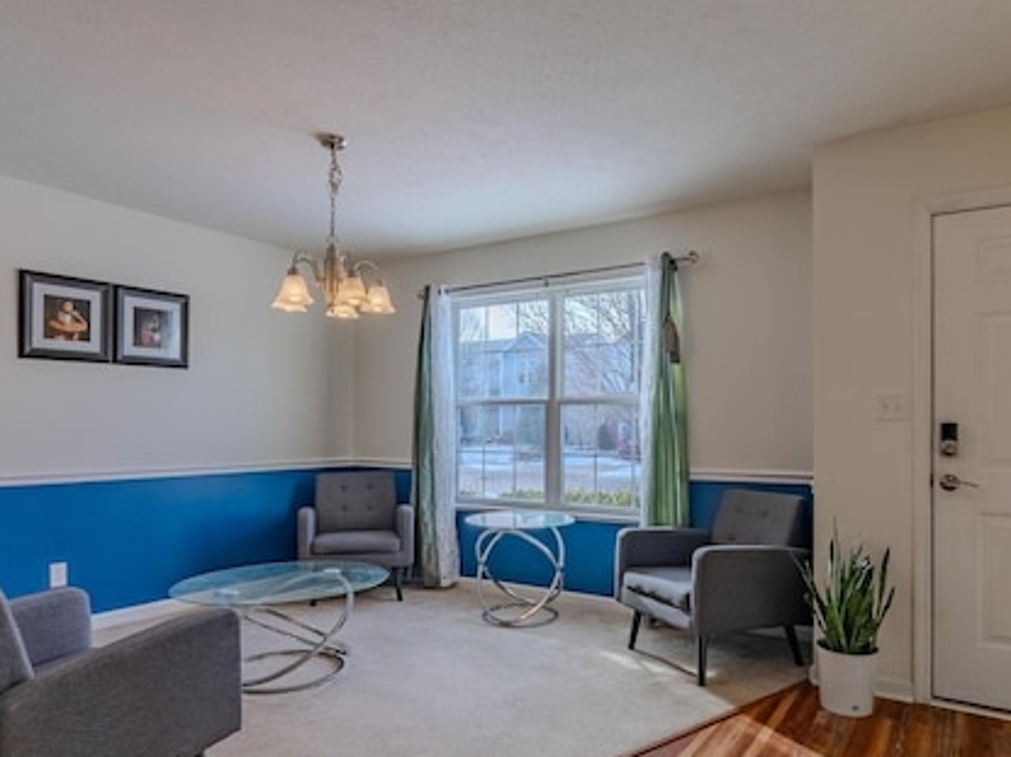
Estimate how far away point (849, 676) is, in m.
2.869
